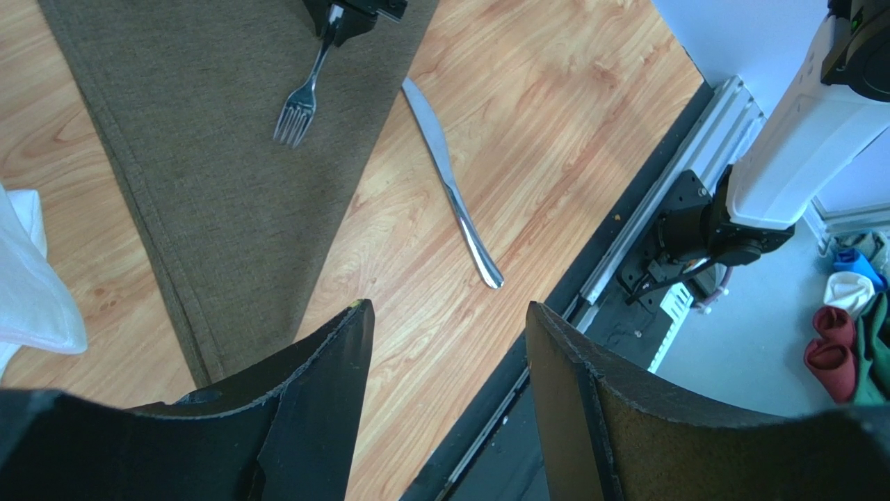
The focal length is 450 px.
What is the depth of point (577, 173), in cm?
51.4
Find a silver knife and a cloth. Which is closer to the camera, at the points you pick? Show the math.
Silver knife: pixel (431, 129), depth ≈ 43.7 cm
Cloth: pixel (848, 296), depth ≈ 67.3 cm
Comparison: 43.7 < 67.3
Closer to the camera: silver knife
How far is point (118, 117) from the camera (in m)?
0.325
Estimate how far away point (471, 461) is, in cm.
42.2
